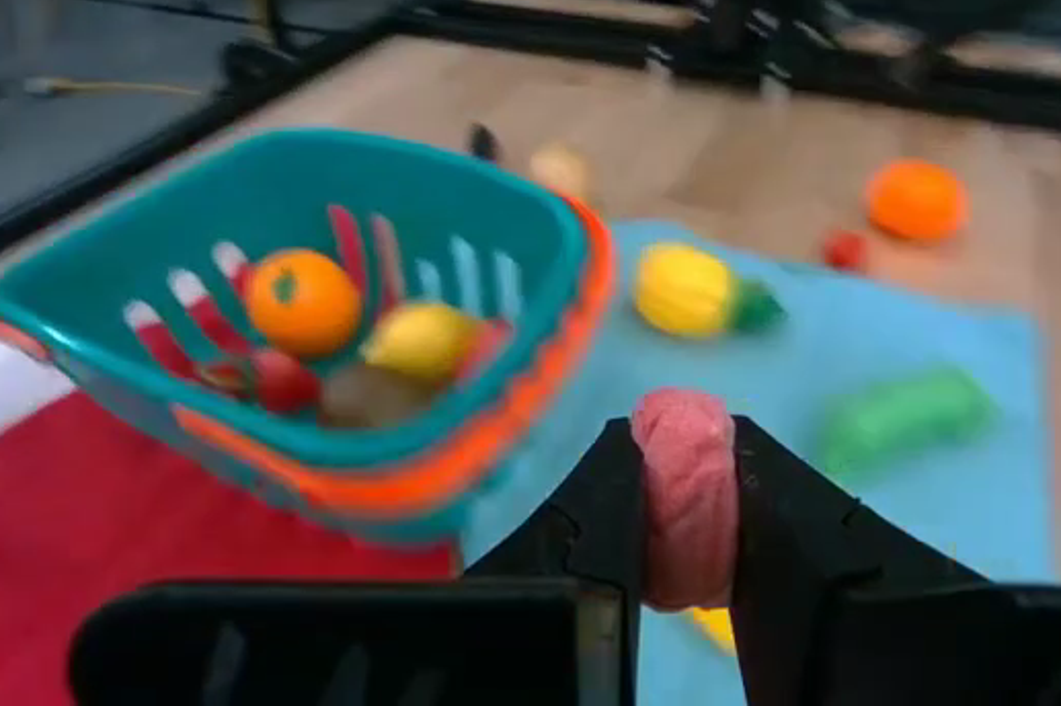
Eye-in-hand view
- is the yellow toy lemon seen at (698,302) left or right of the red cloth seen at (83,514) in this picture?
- Right.
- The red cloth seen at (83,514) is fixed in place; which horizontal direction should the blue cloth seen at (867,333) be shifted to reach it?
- Left.
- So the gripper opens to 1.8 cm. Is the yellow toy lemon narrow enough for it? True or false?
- False.
